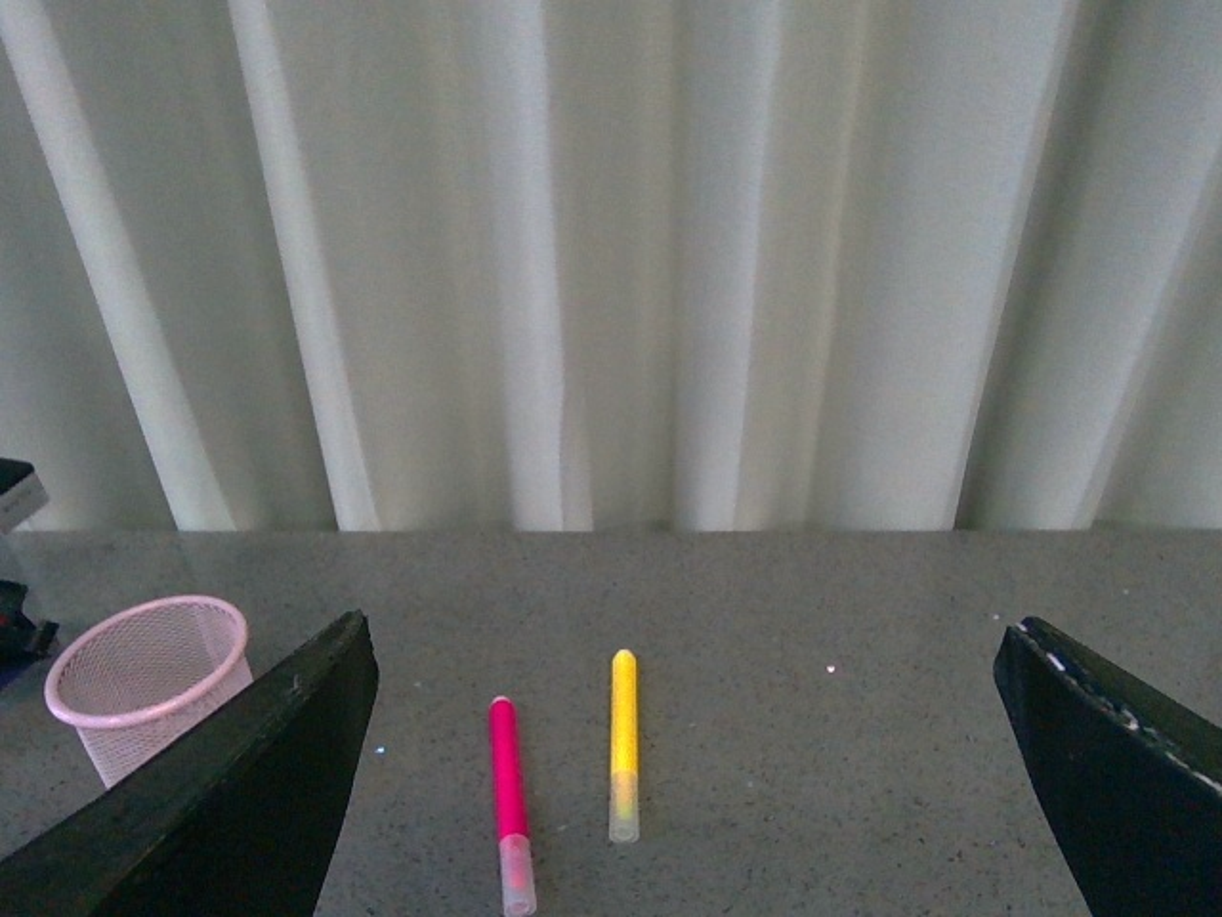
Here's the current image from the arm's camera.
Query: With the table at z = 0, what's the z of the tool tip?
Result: about 290 mm
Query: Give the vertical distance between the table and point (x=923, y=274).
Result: about 217 mm
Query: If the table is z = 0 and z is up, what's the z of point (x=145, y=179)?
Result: about 291 mm
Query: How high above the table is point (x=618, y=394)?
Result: about 114 mm
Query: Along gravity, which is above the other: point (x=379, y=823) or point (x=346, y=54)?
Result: point (x=346, y=54)
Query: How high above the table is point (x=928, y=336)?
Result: about 171 mm
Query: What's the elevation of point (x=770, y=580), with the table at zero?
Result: about 0 mm
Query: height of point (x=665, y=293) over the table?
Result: about 196 mm
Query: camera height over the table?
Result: about 358 mm
